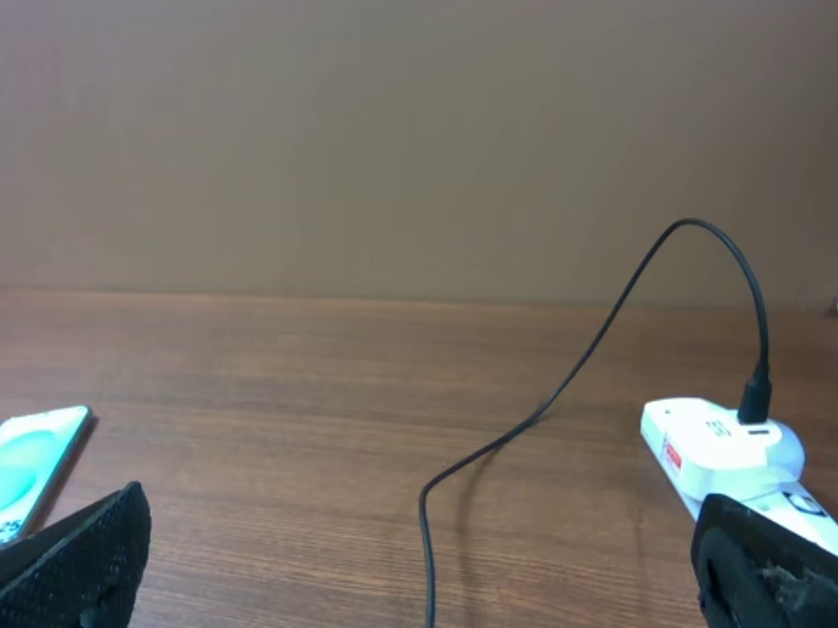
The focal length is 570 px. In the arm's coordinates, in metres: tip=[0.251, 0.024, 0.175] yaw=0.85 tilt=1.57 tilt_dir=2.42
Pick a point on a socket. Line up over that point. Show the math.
Socket: at (727, 457)
Going straight down, the gripper lands: below the image
Error right in the image: about 0.158 m
Error up in the image: about 0.172 m
Image right, in the arm's axes = (cos(yaw), sin(yaw)) = (cos(0.85), sin(0.85)) = (0.660, 0.751)
Image up, in the arm's axes = (-sin(yaw), cos(yaw)) = (-0.751, 0.660)
Move = error right * image right + error up * image up = 0.158 * (0.660, 0.751) + 0.172 * (-0.751, 0.660) = (-0.025, 0.232) m
Goal = tip + move = (0.251, 0.024) + (-0.025, 0.232) = (0.226, 0.256) m
Distance to move = sqrt((-0.025)^2 + 0.232^2) = 0.233 m
Lined up before the move (within 0.02 m)? 0.233 >= 0.02, so no
